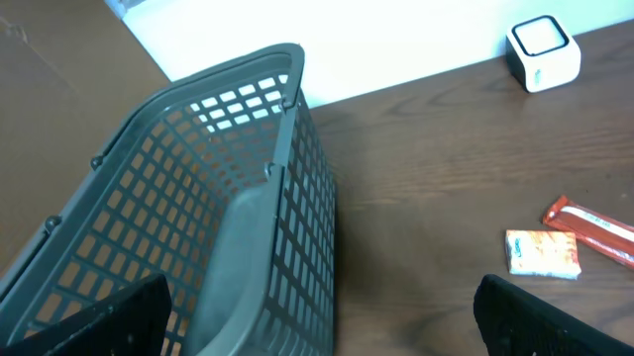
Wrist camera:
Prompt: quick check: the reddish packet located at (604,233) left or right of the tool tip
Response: Right

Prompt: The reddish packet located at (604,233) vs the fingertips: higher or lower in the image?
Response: Higher

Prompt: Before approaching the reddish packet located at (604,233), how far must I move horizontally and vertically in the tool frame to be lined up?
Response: 34.2 cm right and 15.6 cm down

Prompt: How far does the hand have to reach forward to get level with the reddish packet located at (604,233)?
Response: Approximately 24.2 cm

